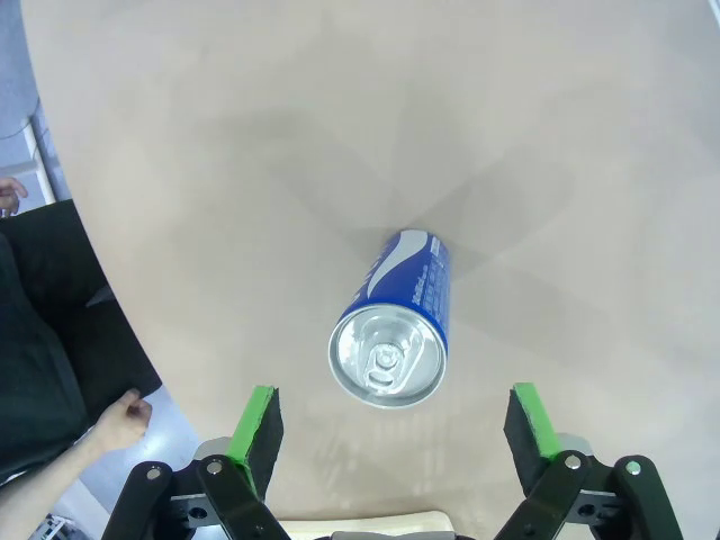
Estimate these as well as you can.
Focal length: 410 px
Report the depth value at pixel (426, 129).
About 25.6 centimeters
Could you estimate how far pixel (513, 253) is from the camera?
About 27.1 centimeters
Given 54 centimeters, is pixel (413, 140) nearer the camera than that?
Yes
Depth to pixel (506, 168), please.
About 25.3 centimeters
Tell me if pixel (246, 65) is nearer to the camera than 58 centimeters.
Yes
